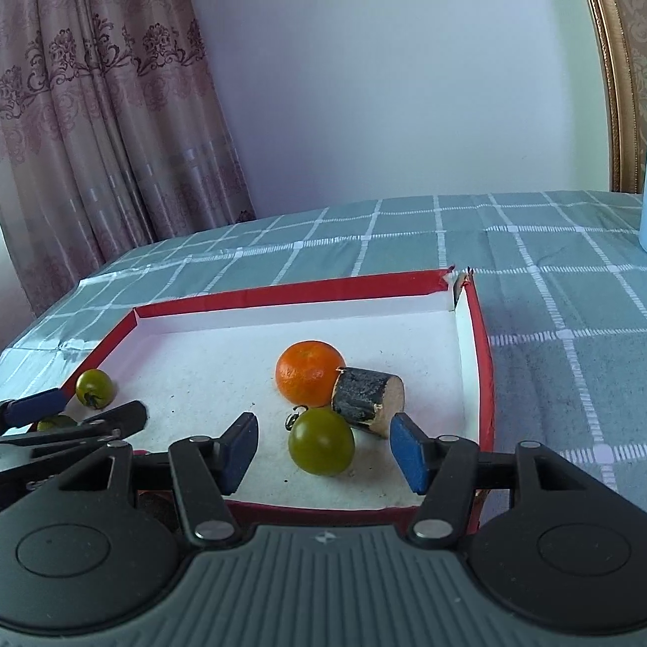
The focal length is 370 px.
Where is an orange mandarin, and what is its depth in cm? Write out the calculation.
Pixel: (309, 377)
Endpoints: (296, 406), (318, 341)
Size in pixels = sqrt((318 - 296)^2 + (406 - 341)^2) = 69 px
Actual size: about 4.3 cm
Distance = focal length * actual size / size in pixels = 370 * 4.3 / 69 = 23.1 cm
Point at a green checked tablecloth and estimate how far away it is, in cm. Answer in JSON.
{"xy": [578, 358], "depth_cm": 21.1}
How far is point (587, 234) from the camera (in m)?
0.355
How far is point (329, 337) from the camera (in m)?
0.292
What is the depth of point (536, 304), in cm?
27.0
